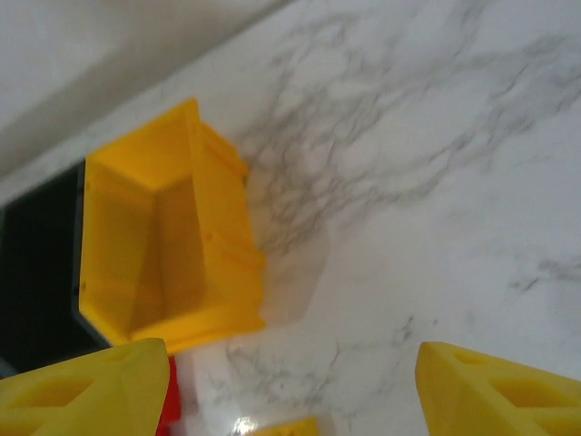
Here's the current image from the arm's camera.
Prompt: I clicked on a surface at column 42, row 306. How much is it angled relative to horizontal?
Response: 90 deg

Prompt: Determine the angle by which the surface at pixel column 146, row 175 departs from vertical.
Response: 3 deg

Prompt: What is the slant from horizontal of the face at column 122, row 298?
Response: 88 deg

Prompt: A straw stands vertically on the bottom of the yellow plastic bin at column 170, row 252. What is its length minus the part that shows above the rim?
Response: 7 cm

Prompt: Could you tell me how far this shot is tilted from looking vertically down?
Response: 32 deg

